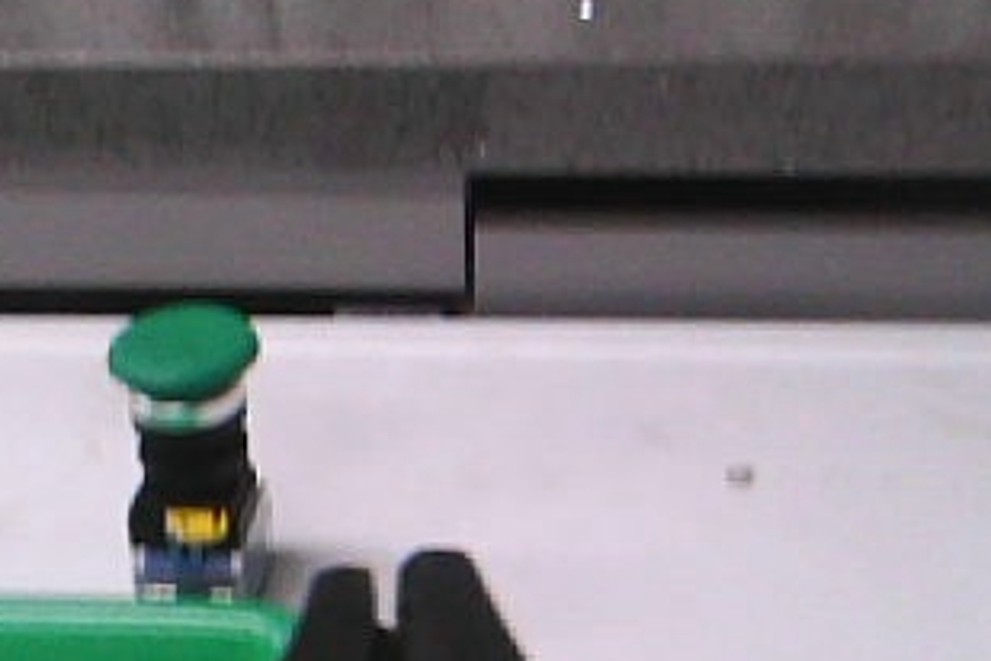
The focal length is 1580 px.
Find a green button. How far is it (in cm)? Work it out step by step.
Location: (184, 351)
Endpoints: (110, 351), (258, 351)
Apparent span = 258 - 110 = 148 px
True span ≈ 3.6 cm
Depth = focal length * true span / apparent span = 1580 * 3.6 / 148 = 38.4 cm
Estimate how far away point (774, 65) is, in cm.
50.0
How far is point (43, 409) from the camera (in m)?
0.52
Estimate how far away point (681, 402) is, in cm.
50.5
